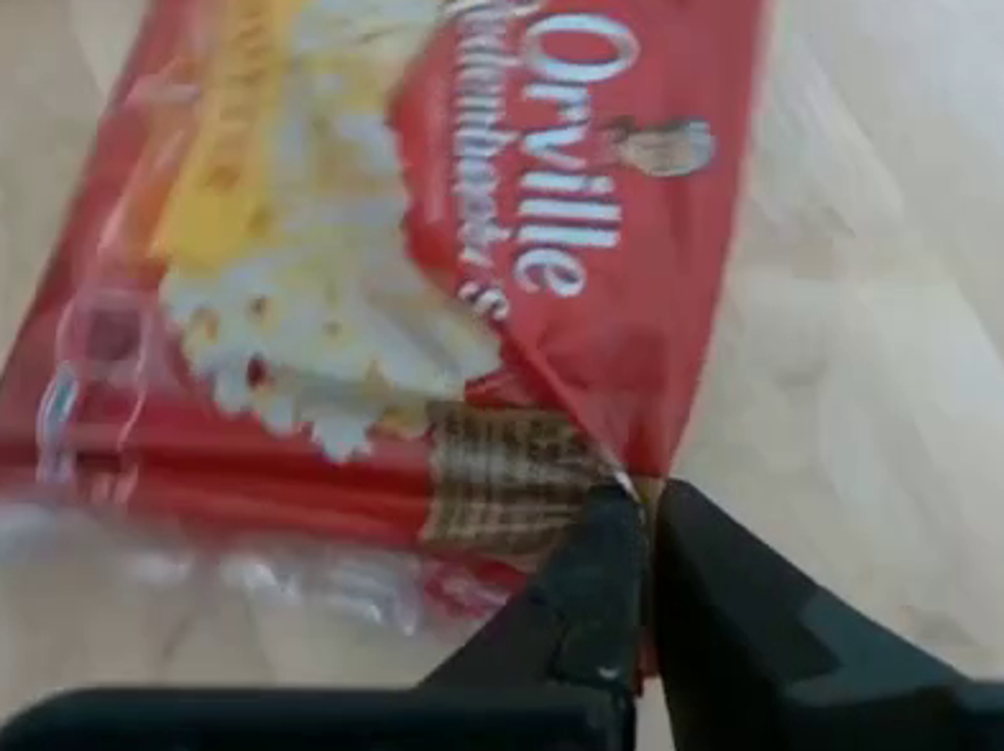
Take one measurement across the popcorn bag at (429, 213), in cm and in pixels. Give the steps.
Actual size: about 9.8 cm
Opposite edges: (97, 133), (718, 284)
Apparent size = sqrt((718 - 97)^2 + (284 - 133)^2) = 639 px
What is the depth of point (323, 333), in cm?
11.3
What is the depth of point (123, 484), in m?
0.110
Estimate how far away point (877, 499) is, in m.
0.145
